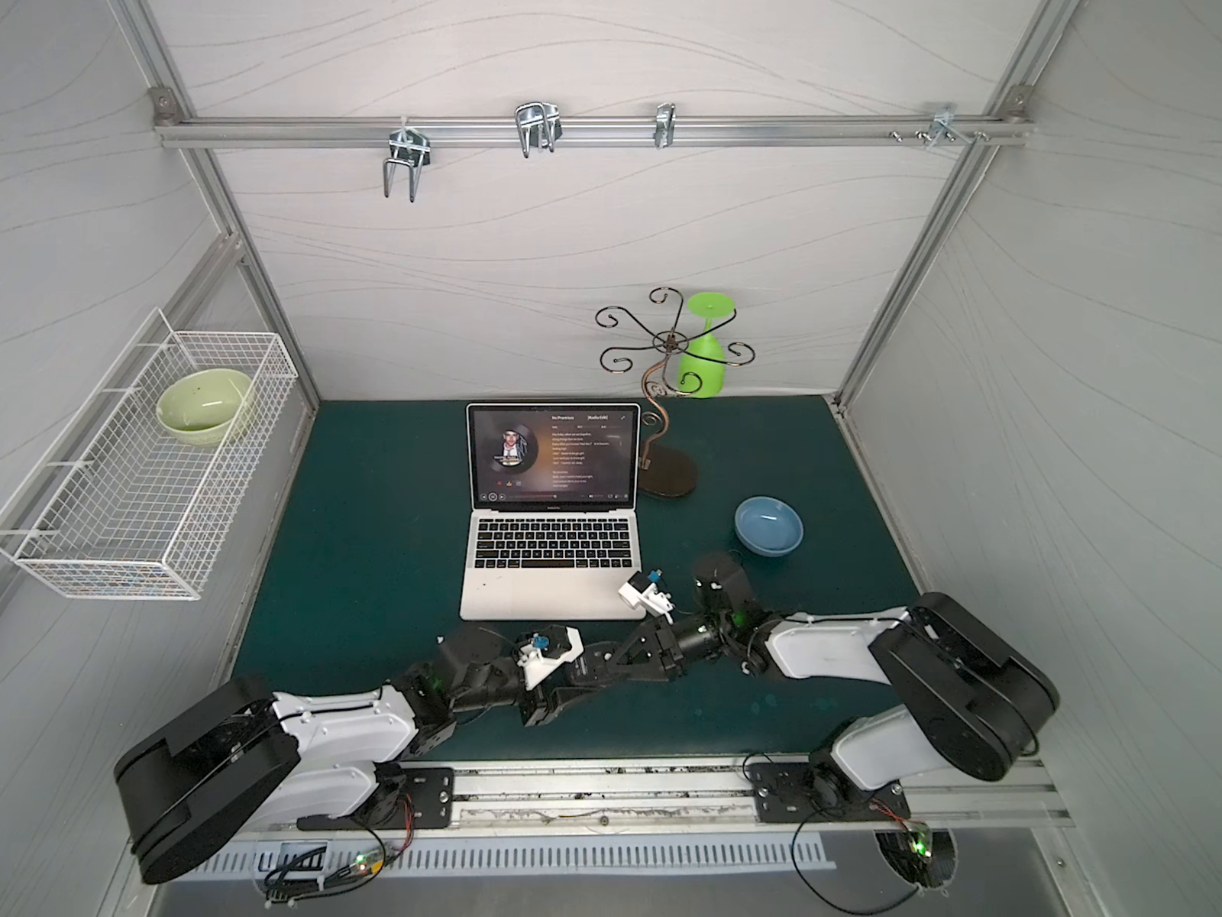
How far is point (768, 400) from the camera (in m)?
1.254
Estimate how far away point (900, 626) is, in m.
0.516
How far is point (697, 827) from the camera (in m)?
0.734
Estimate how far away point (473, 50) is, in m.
0.775
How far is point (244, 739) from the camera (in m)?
0.484
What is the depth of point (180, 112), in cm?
78.9
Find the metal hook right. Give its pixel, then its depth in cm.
(945, 112), 78.0 cm
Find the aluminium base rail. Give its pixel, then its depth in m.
(567, 797), 0.764 m
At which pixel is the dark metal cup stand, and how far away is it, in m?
(666, 472), 1.073 m
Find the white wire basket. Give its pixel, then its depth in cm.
(140, 490), 69.6 cm
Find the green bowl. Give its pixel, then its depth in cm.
(197, 406), 74.6 cm
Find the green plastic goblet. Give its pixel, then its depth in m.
(702, 368), 0.969 m
